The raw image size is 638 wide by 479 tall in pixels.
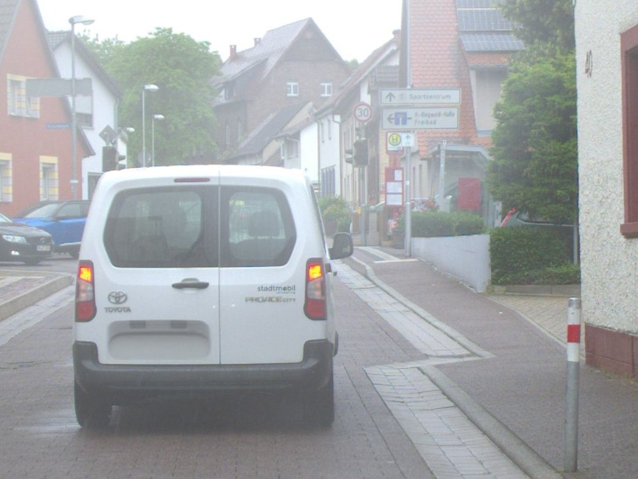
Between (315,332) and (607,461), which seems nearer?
(607,461)

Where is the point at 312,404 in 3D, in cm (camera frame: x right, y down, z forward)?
(-4, 109, 1396)

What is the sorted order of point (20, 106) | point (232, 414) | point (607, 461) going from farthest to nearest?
1. point (20, 106)
2. point (232, 414)
3. point (607, 461)

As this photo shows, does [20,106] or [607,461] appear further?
[20,106]

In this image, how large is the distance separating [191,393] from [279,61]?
2204mm

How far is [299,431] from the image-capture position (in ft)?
45.8

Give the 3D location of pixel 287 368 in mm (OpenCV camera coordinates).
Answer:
(-205, 826, 13489)

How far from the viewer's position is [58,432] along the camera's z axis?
1404 centimetres

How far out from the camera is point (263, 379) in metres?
13.4

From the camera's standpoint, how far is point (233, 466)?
486 inches

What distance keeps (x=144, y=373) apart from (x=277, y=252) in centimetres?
116

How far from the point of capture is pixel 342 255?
13962 millimetres

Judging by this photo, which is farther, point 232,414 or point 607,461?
point 232,414

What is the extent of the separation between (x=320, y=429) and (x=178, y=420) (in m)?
0.93

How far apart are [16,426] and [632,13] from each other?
6009 millimetres

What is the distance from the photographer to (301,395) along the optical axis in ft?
44.2

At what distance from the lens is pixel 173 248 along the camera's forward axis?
13.6m

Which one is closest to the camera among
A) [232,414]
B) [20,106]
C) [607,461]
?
[607,461]

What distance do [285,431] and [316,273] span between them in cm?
125

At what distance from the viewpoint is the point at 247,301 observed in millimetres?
13497

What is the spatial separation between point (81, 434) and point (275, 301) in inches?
60.5

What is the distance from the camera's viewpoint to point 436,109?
4500cm

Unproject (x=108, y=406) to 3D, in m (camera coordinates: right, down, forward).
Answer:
(-1.37, 1.08, 13.57)
